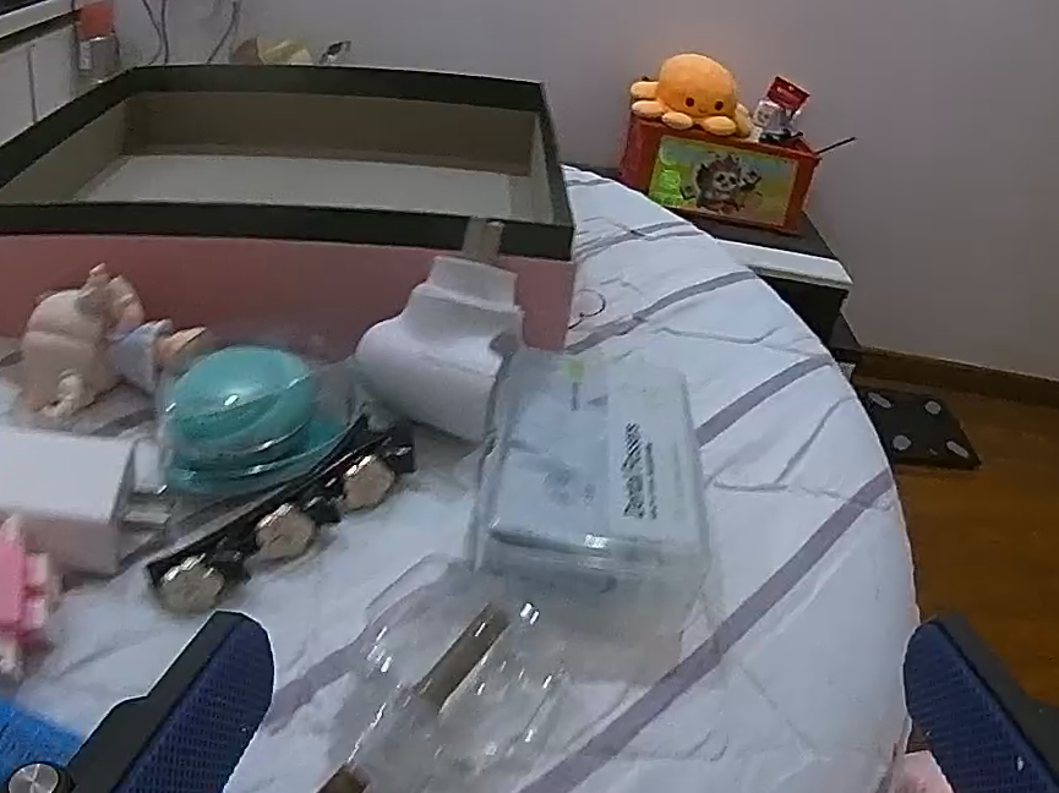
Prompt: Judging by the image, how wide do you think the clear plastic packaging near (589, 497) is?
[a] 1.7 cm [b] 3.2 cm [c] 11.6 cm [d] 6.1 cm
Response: [d] 6.1 cm

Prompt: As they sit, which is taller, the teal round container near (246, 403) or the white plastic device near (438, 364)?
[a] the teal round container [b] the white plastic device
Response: [b] the white plastic device

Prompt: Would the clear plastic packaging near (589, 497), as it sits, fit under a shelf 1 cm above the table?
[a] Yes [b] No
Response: [b] No

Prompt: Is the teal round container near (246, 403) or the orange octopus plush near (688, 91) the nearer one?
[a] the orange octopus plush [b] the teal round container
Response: [b] the teal round container

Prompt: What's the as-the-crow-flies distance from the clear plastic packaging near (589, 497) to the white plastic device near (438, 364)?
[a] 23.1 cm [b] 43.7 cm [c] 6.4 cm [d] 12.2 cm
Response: [c] 6.4 cm

